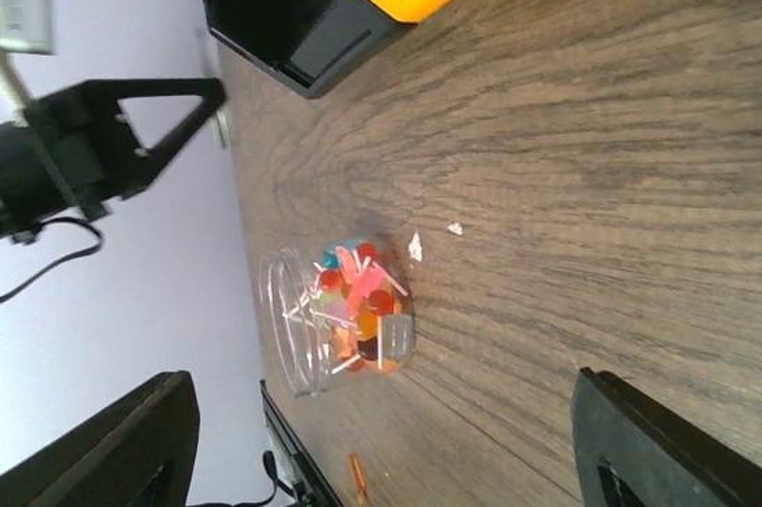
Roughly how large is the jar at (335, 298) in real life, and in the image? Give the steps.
True size ≈ 7.9 cm
Edge pixels: (321, 249), (358, 379)
Apparent size = sqrt((358 - 321)^2 + (379 - 249)^2) = 135 px
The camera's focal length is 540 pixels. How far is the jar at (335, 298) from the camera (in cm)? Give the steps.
Depth = focal length * true size / apparent size = 540 * 7.9 / 135 = 31.6 cm
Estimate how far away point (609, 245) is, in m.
0.160
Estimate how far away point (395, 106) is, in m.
0.272
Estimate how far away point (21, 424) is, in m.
0.677
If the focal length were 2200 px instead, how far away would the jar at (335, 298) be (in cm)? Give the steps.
Depth = focal length * true size / apparent size = 2200 * 7.9 / 135 = 128.7 cm
